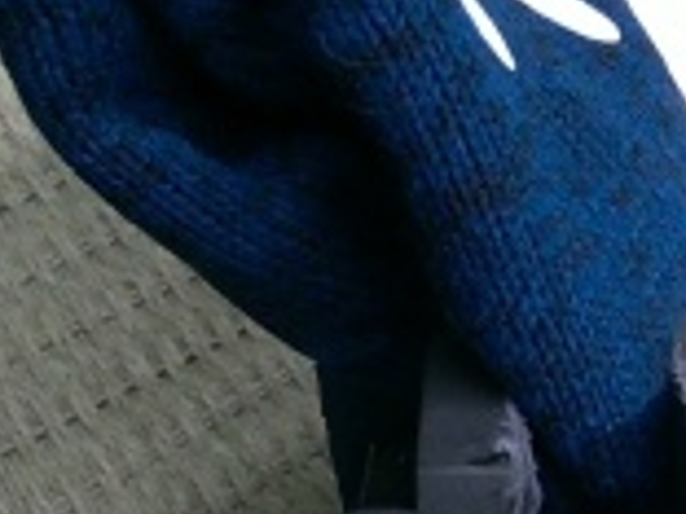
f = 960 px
Is the surface at (543, 59) more remote from the camera than the blue knit @ (529, 221)? Return a boolean.
=> True
Now find how far the surface at (543, 59) is from the blue knit @ (529, 221). (Unit: inches)
=> Approx. 1.4 inches
What depth does the camera see the surface at (332, 208) at, in inches?
=> Approx. 3.9 inches
Can you tell if the surface at (292, 85) is closer to the camera than the surface at (129, 423)? Return a boolean.
=> True
Need depth of the surface at (367, 169) from the camera. (Unit: inches)
=> Approx. 3.9 inches
